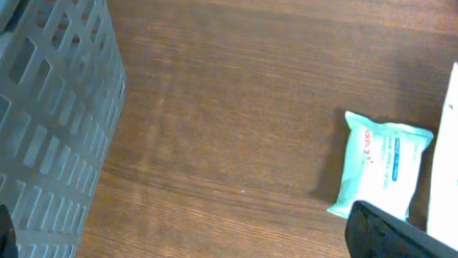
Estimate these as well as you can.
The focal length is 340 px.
The left-right offset of the grey basket located at (10, 153) with respect to the end effector is 10 cm left.
From the viewpoint of this photo, the grey basket located at (10, 153) is 19 cm away.
